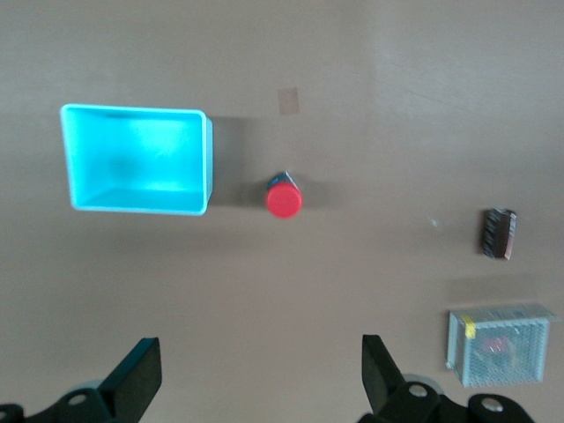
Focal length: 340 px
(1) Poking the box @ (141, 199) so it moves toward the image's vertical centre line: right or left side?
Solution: Left
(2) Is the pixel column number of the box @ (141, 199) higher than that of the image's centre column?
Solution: No
